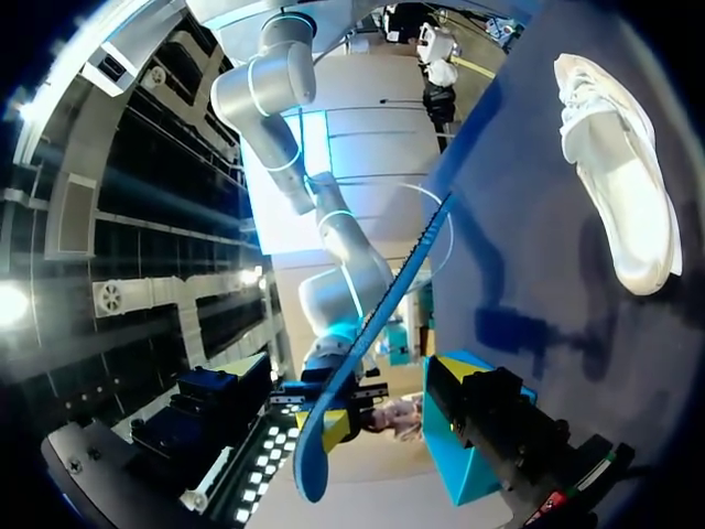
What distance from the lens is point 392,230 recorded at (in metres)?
2.21

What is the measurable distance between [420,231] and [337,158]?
1086mm

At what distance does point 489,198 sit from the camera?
457 millimetres

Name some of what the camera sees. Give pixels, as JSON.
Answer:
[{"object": "insole", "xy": [380, 321]}]

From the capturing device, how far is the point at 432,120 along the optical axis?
191.9 cm

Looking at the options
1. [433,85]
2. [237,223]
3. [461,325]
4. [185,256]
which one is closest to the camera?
[461,325]

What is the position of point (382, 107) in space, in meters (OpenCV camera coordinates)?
(0.333, -1.667, 1.956)

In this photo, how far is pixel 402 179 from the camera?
2088 millimetres

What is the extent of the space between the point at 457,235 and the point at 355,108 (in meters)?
2.04

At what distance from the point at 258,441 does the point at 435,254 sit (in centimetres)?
517.2

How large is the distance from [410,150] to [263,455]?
5.52m

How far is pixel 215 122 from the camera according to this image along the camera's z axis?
3.66m

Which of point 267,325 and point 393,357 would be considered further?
point 267,325

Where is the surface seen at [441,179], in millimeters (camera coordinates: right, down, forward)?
(316, -316, 724)

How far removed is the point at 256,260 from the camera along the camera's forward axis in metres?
5.27

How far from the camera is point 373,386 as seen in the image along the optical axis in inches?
9.68

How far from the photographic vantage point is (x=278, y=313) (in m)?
5.29

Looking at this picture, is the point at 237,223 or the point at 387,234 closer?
the point at 387,234
